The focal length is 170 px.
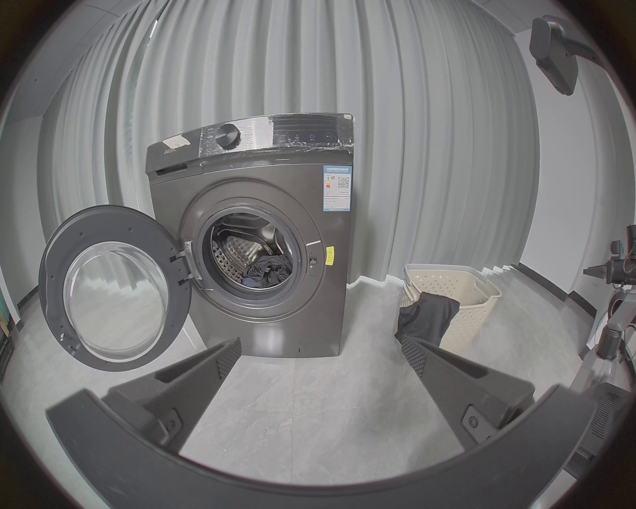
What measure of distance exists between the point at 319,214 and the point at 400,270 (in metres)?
1.005

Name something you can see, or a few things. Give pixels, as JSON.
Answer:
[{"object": "door", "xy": [113, 286]}]

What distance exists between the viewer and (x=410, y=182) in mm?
962

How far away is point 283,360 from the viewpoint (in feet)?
2.173

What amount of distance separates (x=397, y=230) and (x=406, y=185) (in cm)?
30.7

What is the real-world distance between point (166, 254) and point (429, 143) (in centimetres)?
139.4

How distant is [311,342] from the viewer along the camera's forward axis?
0.618 meters

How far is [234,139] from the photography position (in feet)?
1.075

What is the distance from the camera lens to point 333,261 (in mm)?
483

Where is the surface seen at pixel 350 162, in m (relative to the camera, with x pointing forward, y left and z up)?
(0.379, -0.079, 0.220)

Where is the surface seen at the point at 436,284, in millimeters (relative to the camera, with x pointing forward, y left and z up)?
(720, -573, -147)

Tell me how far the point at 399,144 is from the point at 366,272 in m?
0.886

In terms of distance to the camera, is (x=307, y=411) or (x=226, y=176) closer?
(x=226, y=176)

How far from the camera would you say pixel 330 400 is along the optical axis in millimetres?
504

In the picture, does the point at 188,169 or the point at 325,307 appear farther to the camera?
the point at 325,307

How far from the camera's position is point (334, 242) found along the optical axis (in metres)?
0.461

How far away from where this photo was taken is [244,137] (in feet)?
1.119

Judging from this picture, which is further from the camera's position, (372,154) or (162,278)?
(372,154)
